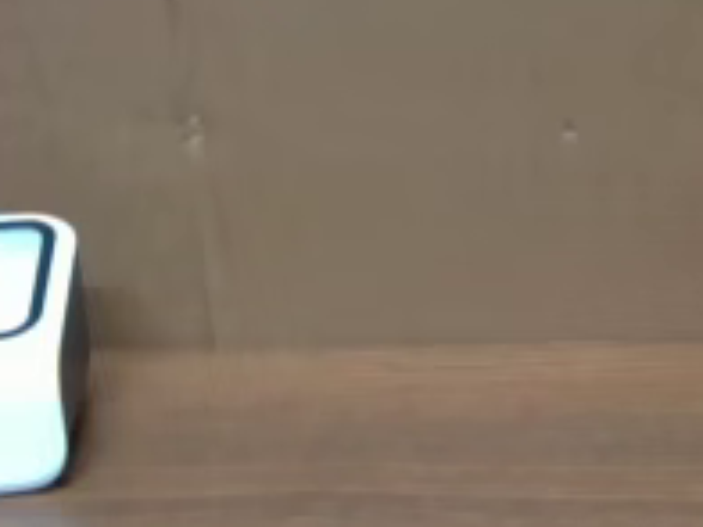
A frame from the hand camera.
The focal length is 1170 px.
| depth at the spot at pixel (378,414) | 22.7 inches |
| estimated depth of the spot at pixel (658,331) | 25.0 inches |
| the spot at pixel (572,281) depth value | 24.9 inches |
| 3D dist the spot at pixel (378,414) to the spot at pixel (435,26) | 7.7 inches |
